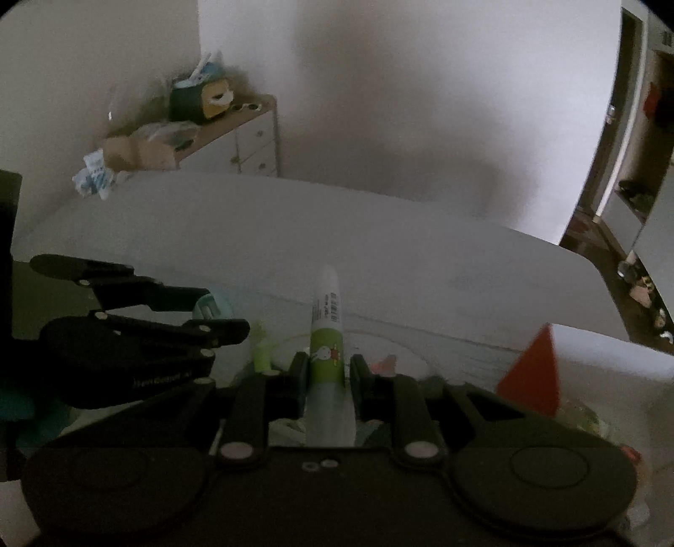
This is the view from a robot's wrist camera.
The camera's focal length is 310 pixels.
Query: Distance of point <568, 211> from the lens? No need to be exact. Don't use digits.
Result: one hundred centimetres
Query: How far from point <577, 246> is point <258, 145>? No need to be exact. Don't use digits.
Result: two hundred thirty-two centimetres
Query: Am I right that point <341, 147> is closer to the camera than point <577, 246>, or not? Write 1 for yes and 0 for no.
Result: 1
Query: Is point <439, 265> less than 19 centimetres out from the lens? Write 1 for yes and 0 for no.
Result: 0
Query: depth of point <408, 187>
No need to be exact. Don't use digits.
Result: one hundred nineteen centimetres
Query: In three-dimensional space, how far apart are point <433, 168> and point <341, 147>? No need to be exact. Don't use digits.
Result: thirty-seven centimetres
